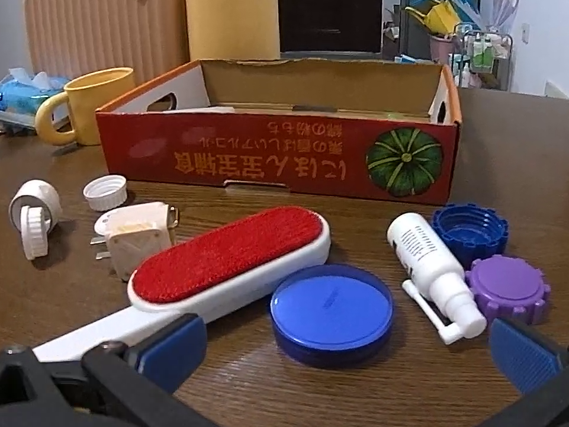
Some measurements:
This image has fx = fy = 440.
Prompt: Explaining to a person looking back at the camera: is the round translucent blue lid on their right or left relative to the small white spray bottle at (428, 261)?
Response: right

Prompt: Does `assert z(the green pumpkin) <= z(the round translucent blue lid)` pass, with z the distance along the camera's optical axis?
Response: no

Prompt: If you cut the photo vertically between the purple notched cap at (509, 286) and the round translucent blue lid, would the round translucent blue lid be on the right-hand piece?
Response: no

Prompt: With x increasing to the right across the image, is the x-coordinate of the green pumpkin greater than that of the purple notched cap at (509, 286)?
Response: no

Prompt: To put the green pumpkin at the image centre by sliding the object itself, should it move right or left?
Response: left

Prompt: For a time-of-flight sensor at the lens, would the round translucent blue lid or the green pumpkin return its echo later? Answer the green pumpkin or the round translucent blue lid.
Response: the green pumpkin

